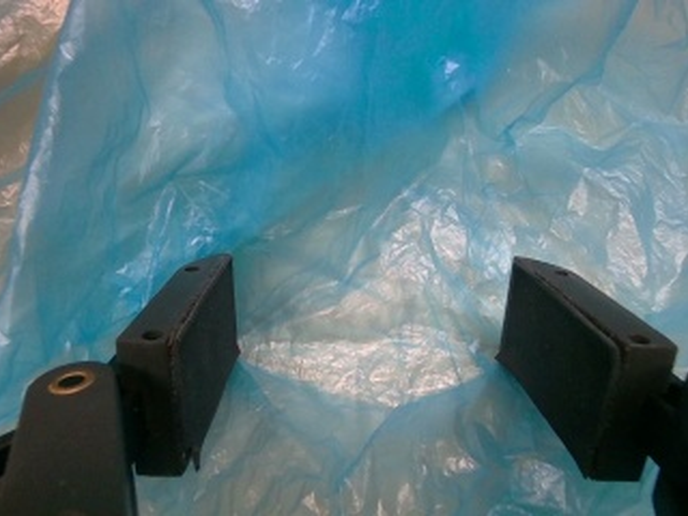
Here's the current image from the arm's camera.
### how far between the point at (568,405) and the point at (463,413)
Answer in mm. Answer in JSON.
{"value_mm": 28}

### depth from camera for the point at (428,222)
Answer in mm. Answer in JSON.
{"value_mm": 144}

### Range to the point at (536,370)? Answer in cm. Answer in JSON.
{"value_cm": 9.2}

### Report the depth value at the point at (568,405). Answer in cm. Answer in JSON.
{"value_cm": 8.2}

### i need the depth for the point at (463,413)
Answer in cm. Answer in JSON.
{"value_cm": 10.6}

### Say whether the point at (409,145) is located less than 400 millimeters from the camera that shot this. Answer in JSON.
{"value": true}

